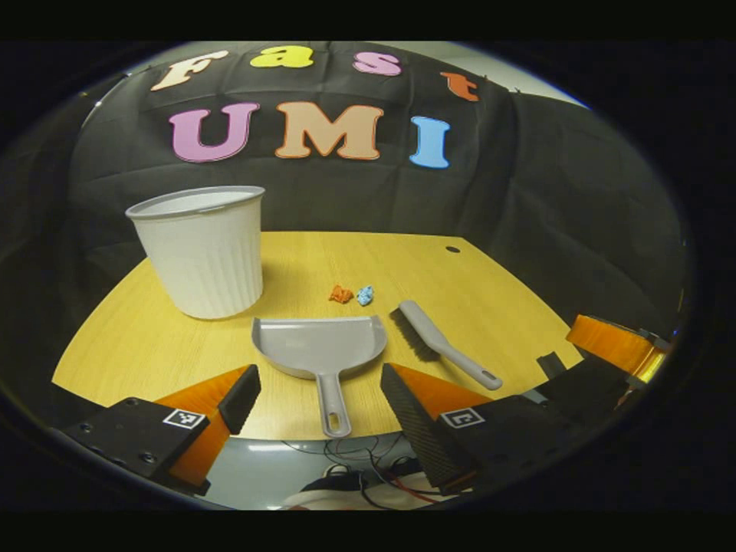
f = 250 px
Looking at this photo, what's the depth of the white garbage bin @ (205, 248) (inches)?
It's roughly 9.3 in from the lens.
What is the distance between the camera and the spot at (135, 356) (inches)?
7.8 in from the camera.
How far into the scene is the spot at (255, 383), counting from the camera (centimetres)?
That's 12.0 cm.
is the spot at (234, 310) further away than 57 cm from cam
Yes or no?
no
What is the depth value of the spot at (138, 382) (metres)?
Approximately 0.169 m.
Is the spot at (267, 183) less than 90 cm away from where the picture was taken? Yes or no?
yes
